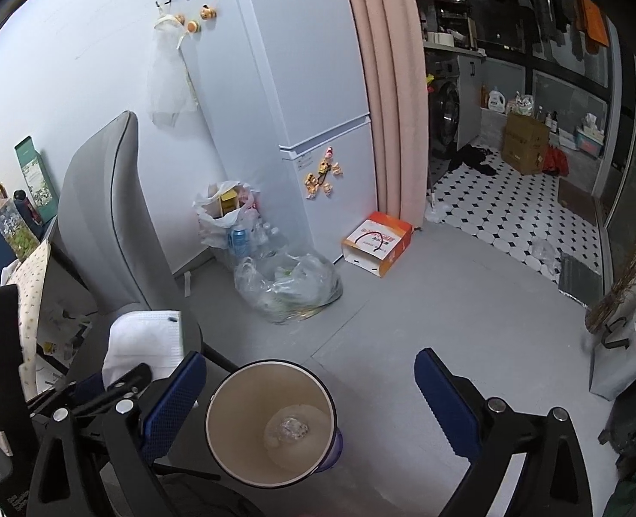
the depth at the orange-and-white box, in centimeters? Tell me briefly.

108.7 centimetres.

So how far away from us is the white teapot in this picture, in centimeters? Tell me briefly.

No white teapot in view, so I can't say.

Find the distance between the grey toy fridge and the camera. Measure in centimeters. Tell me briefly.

No grey toy fridge in view, so I can't say.

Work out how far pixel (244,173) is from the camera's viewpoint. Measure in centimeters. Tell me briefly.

Pixel (244,173) sits about 103.9 centimetres away.

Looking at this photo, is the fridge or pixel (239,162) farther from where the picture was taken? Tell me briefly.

Pixel (239,162) is further away.

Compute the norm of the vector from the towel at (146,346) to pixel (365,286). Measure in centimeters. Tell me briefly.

Somewhere around 95.4 centimetres.

